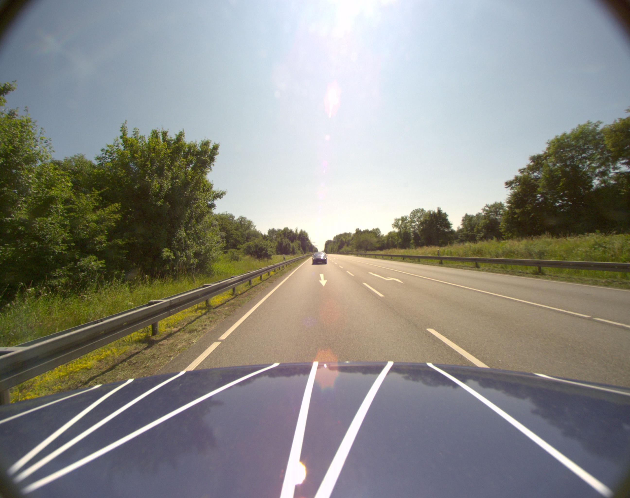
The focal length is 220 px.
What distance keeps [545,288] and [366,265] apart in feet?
46.6

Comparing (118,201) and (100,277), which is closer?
(100,277)

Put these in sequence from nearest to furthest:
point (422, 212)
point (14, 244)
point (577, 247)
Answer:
point (14, 244)
point (577, 247)
point (422, 212)

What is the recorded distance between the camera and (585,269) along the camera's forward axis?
8.49 metres

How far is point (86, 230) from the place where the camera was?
665cm

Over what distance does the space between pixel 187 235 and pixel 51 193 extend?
15.0 ft

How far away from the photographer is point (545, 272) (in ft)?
38.2

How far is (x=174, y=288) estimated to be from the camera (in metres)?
8.25

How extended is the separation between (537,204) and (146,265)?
33.7 m

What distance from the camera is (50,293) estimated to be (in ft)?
18.3

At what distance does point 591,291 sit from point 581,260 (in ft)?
19.4

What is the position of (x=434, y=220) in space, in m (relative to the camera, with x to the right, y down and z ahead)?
(25.45, -6.70, 47.61)

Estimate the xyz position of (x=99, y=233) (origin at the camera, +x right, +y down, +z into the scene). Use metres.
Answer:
(-6.48, -0.55, 6.61)

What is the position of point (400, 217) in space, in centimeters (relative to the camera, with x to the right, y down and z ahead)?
(3041, -1224, 7967)

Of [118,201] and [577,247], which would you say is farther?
[577,247]

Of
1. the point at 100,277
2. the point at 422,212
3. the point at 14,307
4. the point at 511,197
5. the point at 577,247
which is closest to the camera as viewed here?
the point at 14,307

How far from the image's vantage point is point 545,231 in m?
23.5

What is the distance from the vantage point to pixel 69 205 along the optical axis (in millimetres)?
6632

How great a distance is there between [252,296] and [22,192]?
19.8ft

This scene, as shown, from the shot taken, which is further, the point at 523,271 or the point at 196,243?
the point at 523,271

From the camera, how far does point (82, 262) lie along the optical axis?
622 centimetres

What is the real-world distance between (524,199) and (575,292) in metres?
24.2

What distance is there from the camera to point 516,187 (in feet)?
81.7
